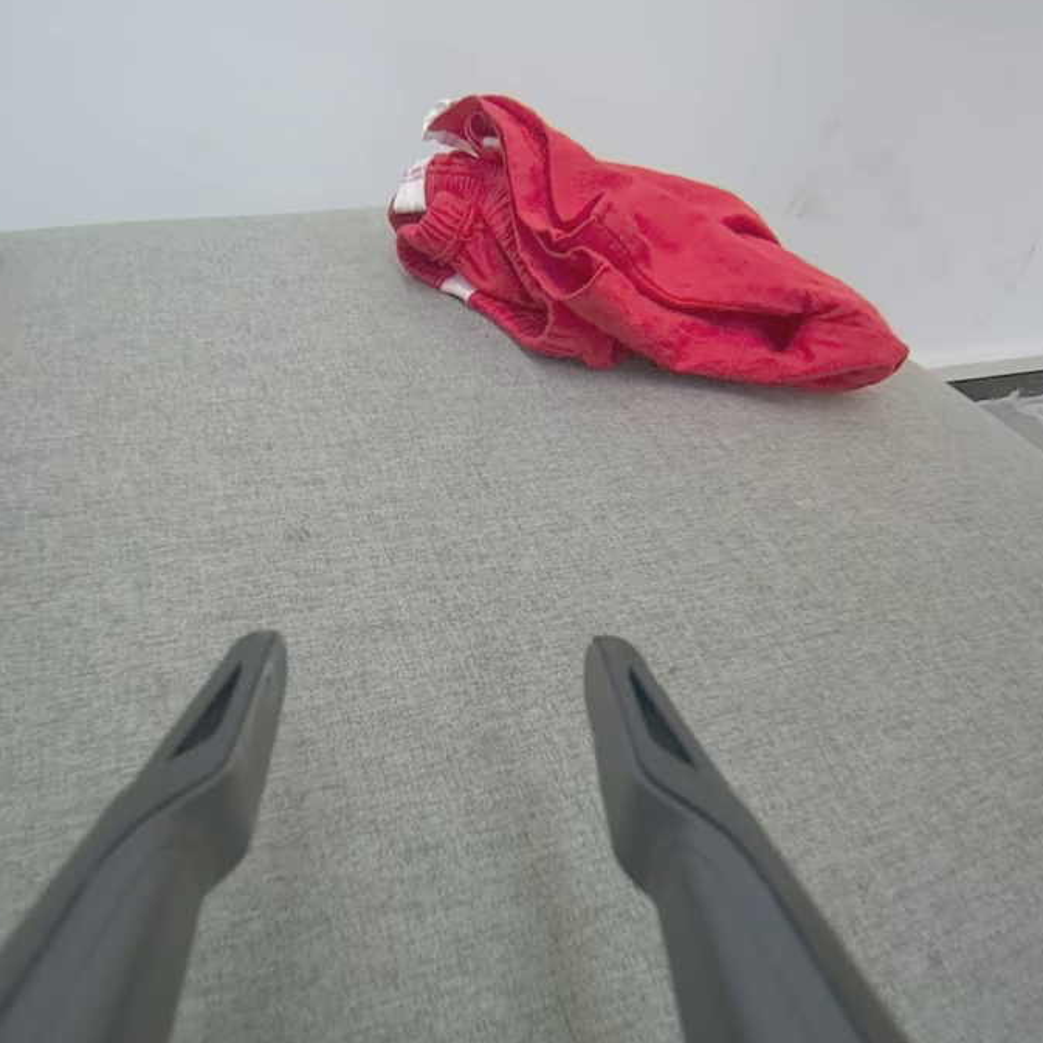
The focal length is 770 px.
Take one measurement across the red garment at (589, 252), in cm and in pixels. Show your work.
Real size ≈ 20.5 cm
Edge pixels: (408, 175), (882, 379)
Size in the image = √((882 − 408)² + (379 − 175)²) = 516 px
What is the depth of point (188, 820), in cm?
7.8
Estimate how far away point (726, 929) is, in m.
0.07
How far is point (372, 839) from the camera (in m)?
0.15
